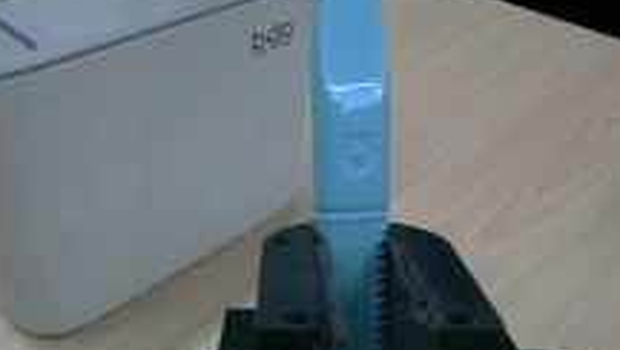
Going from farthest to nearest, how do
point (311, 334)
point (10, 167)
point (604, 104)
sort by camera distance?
point (604, 104) → point (10, 167) → point (311, 334)

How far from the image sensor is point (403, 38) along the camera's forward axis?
1.510 feet

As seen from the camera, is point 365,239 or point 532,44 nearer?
point 365,239

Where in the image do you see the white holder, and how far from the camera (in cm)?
(81, 104), 18.3 cm

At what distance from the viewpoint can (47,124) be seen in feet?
0.586

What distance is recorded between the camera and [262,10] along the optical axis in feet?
0.711

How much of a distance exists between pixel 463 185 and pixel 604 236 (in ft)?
0.236

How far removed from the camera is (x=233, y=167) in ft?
0.812

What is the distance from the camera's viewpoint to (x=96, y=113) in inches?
7.39

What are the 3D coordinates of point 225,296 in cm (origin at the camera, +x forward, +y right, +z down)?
(25.8, -3.6, 5.2)

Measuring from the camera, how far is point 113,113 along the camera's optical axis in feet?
0.631

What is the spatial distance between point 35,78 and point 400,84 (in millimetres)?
275

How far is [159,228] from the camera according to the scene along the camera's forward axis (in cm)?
23.3

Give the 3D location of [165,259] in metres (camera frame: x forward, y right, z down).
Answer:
(0.245, -0.058, 0.034)

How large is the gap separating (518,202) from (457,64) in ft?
0.468

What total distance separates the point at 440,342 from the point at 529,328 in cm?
20.1

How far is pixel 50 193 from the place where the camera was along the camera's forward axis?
19.1 cm

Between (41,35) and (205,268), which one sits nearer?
(41,35)
